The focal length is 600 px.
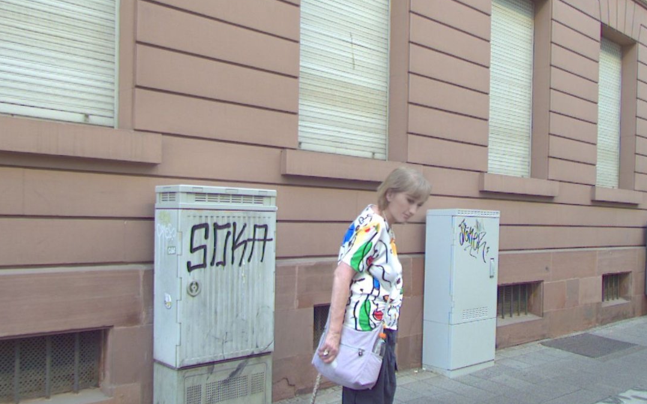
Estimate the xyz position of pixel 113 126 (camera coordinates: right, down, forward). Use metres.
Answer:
(-1.40, -0.48, 3.91)

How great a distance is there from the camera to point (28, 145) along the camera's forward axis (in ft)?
10.6

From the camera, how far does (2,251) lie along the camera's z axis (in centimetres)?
316

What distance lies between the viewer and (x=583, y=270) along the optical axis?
7.95 meters

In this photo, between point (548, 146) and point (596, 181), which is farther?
point (596, 181)

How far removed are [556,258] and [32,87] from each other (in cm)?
614

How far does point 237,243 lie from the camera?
3.77m

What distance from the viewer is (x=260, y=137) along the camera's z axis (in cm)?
440

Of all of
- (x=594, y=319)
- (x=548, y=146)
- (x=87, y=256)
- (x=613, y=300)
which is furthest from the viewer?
(x=613, y=300)

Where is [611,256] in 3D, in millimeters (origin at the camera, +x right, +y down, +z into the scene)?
(3971, 731, 8507)

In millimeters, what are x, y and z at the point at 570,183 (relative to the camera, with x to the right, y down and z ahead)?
(3102, -222, 7749)

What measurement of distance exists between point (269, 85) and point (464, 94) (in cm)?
252

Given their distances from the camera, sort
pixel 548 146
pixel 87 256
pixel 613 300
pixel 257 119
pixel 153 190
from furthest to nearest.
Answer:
pixel 613 300, pixel 548 146, pixel 257 119, pixel 153 190, pixel 87 256

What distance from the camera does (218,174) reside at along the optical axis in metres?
4.15

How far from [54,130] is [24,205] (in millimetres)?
438

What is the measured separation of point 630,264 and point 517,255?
125 inches

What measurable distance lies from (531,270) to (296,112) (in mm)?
3785

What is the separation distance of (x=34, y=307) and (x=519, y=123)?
5.95 m

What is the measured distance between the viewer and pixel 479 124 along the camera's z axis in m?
6.39

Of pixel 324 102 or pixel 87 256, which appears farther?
pixel 324 102

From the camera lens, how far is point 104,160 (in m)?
3.58

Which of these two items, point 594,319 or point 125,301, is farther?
point 594,319

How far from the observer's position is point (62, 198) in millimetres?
3386
